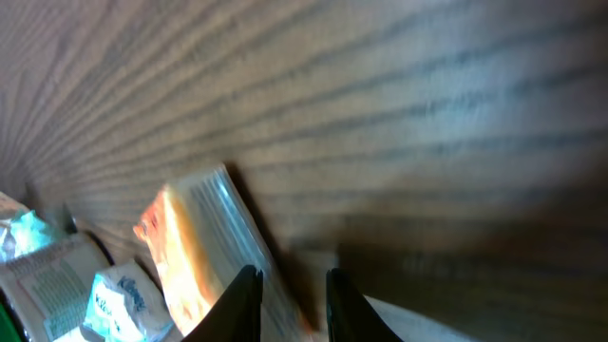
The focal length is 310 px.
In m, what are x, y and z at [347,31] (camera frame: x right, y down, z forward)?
(0.011, -0.033, 0.073)

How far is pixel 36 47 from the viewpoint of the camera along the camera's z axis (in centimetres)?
19.5

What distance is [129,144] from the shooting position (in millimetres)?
160

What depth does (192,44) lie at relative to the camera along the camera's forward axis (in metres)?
0.107

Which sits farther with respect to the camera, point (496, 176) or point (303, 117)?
point (303, 117)

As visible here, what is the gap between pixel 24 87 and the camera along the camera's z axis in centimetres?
23.8

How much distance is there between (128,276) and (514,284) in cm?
20.2

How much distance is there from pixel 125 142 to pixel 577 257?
0.592ft

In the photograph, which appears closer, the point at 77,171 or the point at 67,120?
the point at 67,120

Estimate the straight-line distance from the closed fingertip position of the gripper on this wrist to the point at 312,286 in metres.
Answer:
0.016

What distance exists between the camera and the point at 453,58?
0.062 m

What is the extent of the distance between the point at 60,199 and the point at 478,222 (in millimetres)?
333

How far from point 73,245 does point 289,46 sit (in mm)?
244

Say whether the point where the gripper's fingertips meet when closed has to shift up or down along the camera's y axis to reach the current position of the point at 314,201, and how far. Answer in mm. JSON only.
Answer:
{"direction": "up", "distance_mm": 25}

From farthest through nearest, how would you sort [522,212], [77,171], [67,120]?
[77,171], [67,120], [522,212]

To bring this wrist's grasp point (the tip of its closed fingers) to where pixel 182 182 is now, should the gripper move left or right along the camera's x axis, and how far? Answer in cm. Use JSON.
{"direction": "left", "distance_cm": 3.8}

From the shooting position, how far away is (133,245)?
20.2cm

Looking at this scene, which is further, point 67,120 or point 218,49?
point 67,120

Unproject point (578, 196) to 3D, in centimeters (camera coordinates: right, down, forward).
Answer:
(5.1, 0.5, 5.7)

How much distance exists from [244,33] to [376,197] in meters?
0.061

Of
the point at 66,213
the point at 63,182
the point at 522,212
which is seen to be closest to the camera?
the point at 522,212

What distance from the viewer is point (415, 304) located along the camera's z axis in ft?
0.280

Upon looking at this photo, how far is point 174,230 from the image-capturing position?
9.6 cm

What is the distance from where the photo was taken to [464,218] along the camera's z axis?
2.77 inches

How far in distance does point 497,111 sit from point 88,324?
0.270m

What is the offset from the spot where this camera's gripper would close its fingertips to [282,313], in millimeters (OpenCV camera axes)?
(-6, 15, 13)

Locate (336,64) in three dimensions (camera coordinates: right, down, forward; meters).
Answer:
(0.009, -0.026, 0.077)
